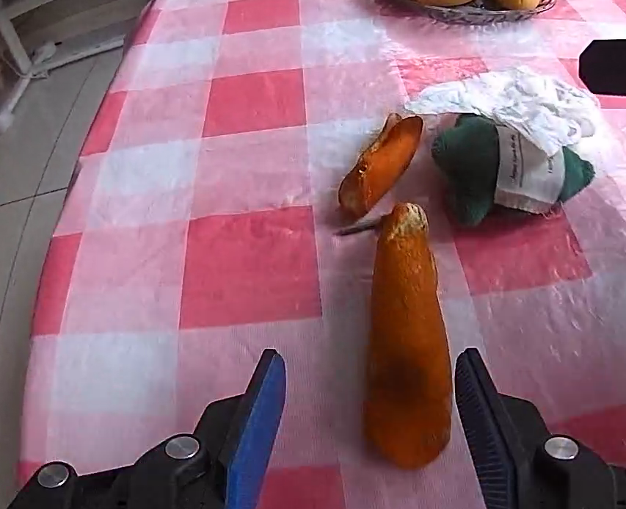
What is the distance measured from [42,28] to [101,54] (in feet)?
1.093

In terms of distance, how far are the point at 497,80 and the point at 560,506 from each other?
0.226 meters

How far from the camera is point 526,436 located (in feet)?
0.254

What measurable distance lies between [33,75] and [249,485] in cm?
148.9

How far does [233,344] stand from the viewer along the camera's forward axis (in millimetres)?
160

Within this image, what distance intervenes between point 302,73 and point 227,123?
5.7 cm

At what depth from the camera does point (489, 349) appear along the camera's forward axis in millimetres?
148

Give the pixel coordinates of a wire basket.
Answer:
[539,4]

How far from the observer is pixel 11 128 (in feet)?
3.344

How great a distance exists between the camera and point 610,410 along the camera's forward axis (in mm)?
128

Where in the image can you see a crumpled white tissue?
(517, 100)

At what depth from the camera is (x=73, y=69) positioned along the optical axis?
1.137 meters

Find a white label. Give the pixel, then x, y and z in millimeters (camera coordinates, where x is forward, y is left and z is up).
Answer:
[528, 172], at (164, -85, 33)

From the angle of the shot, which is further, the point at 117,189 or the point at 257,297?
the point at 117,189

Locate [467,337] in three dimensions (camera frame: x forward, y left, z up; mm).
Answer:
(152, -54, -30)

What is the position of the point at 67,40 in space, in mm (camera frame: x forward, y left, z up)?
(1232, 844, 696)

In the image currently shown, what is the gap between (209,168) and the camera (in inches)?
8.31

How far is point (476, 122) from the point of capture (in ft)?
0.592

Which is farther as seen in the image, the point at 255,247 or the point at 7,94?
the point at 7,94

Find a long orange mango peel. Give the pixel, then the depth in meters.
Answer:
(407, 342), 0.134 meters

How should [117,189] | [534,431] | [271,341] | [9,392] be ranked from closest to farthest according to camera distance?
[534,431], [271,341], [117,189], [9,392]
